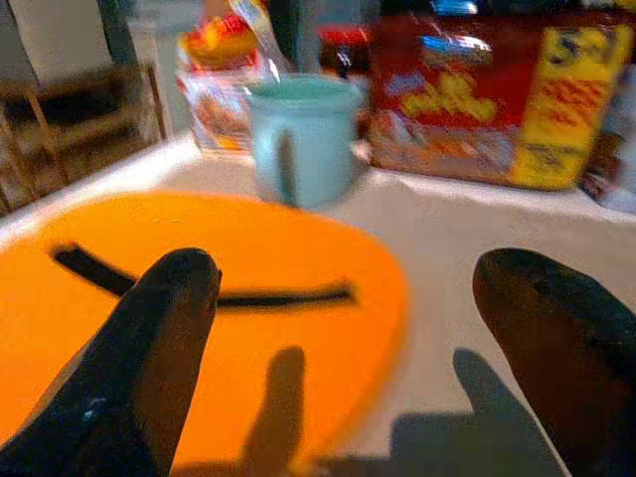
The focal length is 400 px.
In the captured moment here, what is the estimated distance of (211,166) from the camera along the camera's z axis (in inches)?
14.43

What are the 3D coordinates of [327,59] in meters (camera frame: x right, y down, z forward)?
(0.010, -0.169, 0.387)

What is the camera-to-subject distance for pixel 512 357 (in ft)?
0.28

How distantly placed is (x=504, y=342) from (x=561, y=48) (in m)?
0.27

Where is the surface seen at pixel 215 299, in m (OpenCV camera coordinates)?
(-0.025, 0.016, 0.099)

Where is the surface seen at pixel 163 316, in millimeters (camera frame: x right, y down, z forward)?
(-27, 15, 69)

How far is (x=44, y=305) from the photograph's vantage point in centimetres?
19.8

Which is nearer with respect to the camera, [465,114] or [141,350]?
[141,350]

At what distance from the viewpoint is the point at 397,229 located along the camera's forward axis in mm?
270

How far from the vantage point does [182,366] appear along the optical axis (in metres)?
0.08

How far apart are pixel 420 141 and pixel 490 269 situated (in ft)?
0.84

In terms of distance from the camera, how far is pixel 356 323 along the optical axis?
0.19 metres

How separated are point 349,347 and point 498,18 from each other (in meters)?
0.26

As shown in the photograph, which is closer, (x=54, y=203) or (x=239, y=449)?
(x=239, y=449)

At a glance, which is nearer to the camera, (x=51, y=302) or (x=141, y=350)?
(x=141, y=350)

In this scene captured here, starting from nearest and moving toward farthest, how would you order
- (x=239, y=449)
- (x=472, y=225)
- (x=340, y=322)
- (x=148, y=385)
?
1. (x=148, y=385)
2. (x=239, y=449)
3. (x=340, y=322)
4. (x=472, y=225)

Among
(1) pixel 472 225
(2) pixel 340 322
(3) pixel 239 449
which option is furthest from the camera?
(1) pixel 472 225

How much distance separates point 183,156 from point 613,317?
1.248ft

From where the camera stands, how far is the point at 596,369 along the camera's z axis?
63 mm

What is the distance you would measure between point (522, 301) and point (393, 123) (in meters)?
0.28

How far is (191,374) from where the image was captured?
0.270 feet

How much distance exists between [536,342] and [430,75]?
0.901ft

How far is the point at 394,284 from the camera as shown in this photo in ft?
0.69
